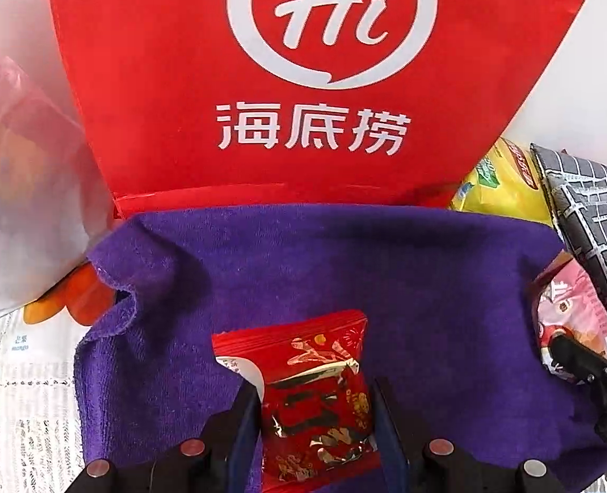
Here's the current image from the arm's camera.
What is the depth separation between point (454, 58) and point (393, 169), the farther of the two?
Answer:
About 5.7 cm
What is the depth separation between point (123, 438) and point (513, 146), the farther of the two?
Answer:
About 16.6 cm
What's the depth of point (231, 233) in this frame?
Answer:
About 18.7 cm
please estimate depth for point (384, 374)
Answer:
About 16.7 cm
What's the range from the camera to point (293, 290)?
Answer:
About 19.1 cm
For the log: distance between point (454, 58) and point (393, 169)?
Answer:
About 7.6 cm
